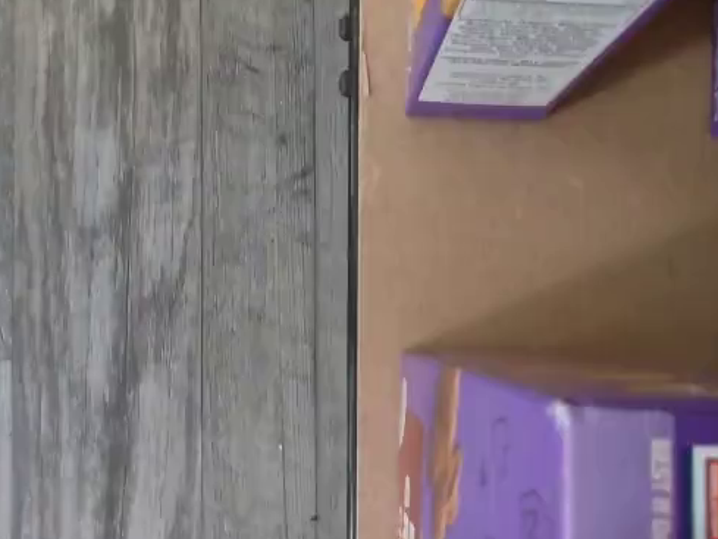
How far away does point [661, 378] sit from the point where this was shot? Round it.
It's about 6 inches away.
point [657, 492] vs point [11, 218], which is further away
It would be point [11, 218].
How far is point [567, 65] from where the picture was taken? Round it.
Maybe 10 inches.
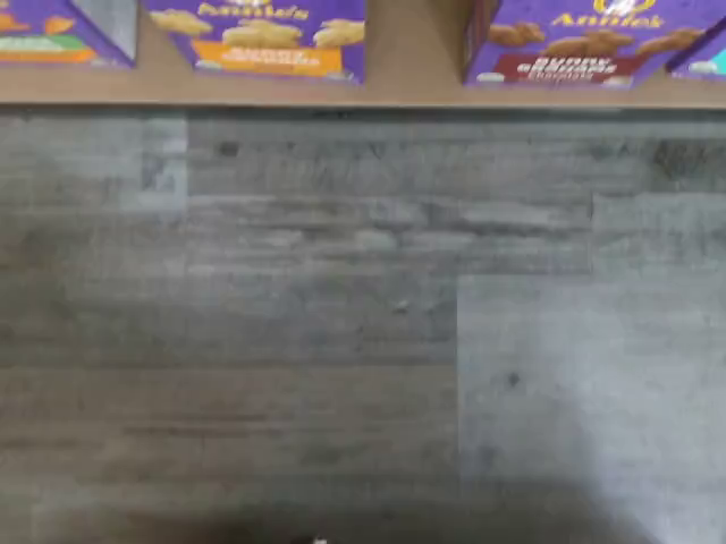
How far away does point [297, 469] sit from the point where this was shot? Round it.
It's about 25 inches away.
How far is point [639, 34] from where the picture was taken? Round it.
Maybe 17 inches.
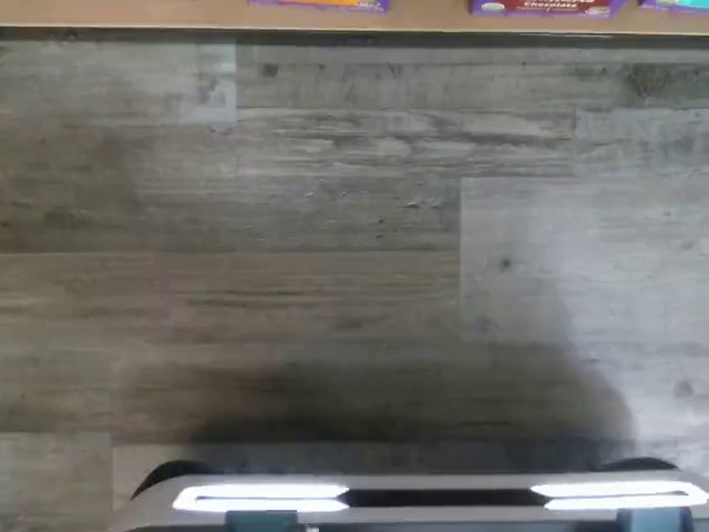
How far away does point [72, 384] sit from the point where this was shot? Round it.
It's about 29 inches away.
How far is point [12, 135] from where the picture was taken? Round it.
Maybe 29 inches.
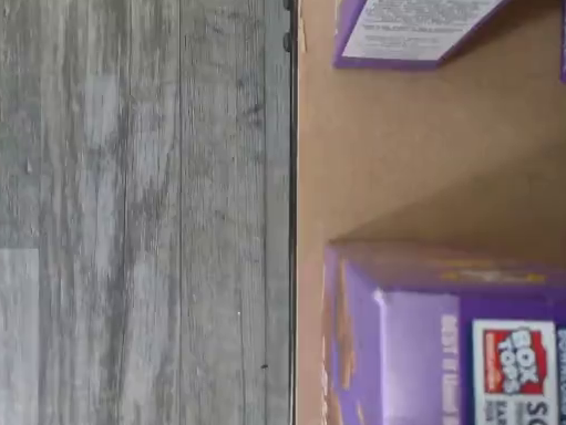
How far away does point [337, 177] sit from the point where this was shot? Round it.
It's about 12 inches away.
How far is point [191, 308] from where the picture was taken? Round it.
Maybe 15 inches.
